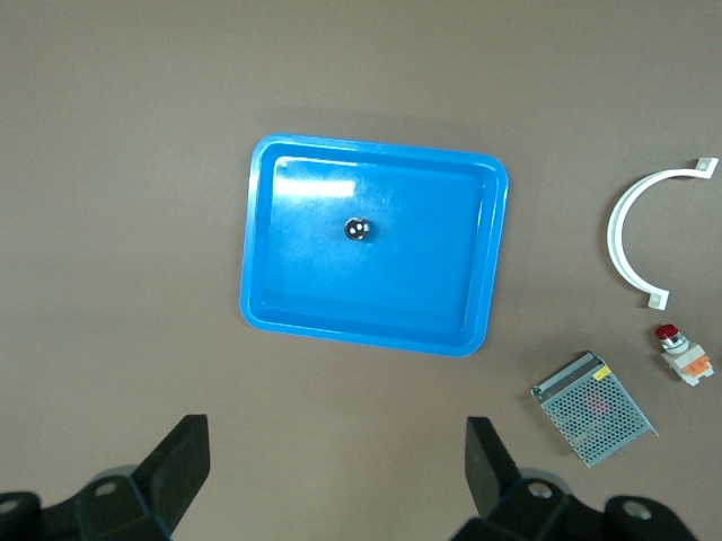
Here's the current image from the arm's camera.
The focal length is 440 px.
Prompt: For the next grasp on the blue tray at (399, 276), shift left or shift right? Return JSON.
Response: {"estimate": "right"}

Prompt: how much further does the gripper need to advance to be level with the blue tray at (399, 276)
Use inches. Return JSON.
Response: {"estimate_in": 17.5}

